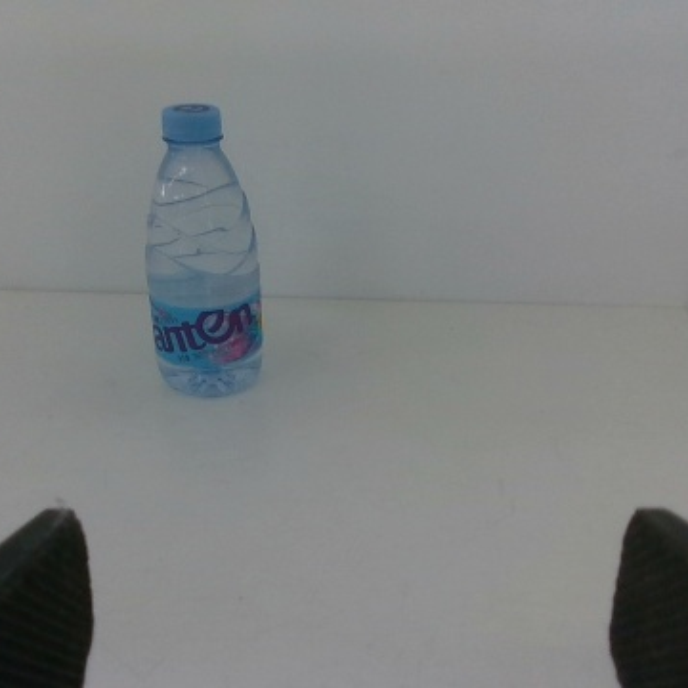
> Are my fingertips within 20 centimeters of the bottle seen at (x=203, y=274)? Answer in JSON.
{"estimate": false}
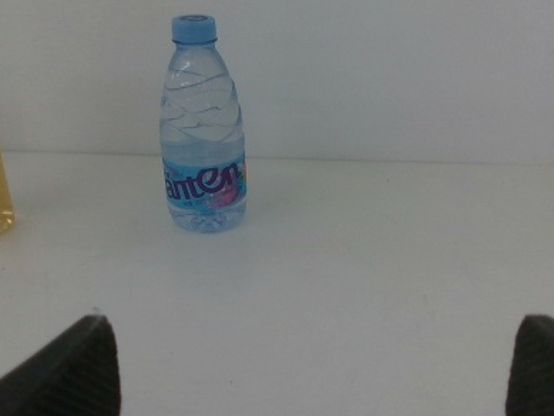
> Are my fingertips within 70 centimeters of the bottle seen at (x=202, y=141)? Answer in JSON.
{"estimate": true}
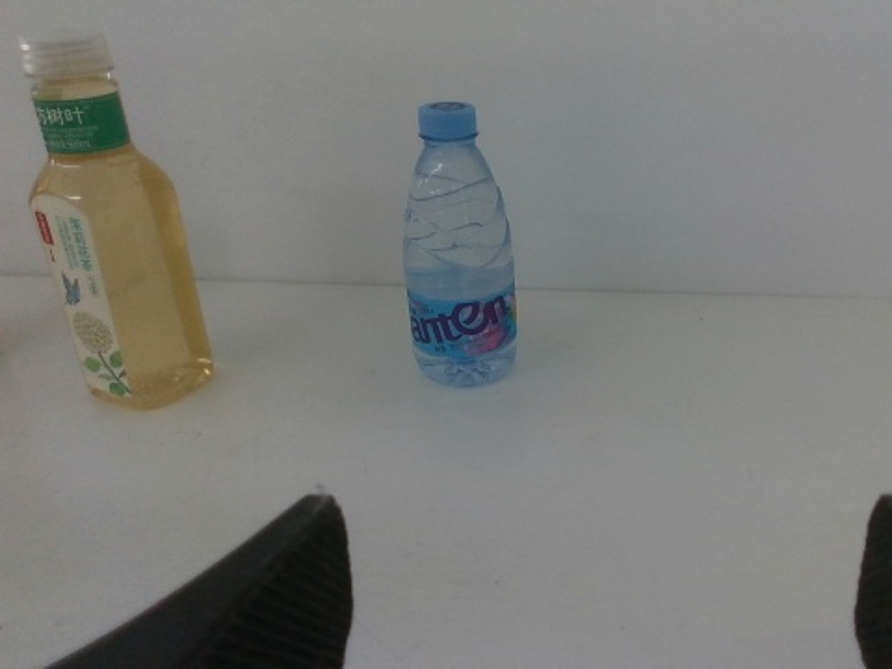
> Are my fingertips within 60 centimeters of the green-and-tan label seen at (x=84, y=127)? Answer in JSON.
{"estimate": true}
